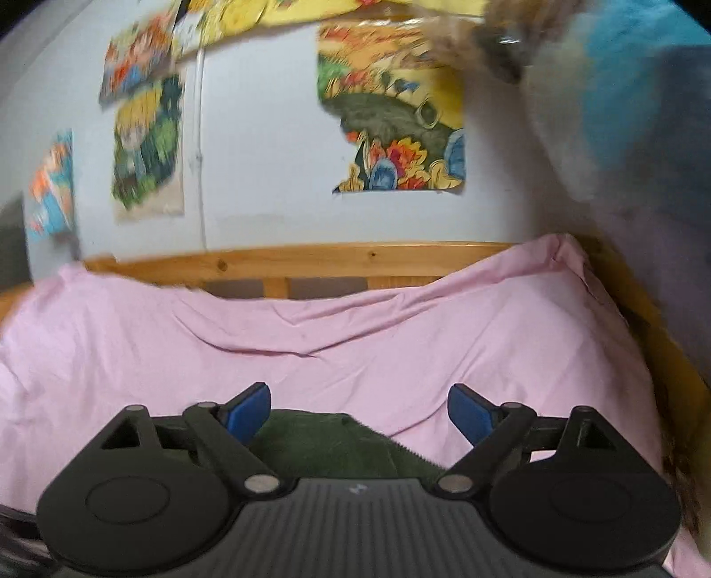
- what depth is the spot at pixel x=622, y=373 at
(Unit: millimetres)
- Roughly 224mm
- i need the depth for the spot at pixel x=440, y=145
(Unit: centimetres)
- Roughly 51.4cm
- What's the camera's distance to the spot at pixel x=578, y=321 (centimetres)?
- Roughly 28.0cm
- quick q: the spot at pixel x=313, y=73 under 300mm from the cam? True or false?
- False
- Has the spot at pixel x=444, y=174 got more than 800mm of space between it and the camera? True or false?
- False
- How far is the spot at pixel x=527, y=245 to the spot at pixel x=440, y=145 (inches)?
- Roughly 9.1in
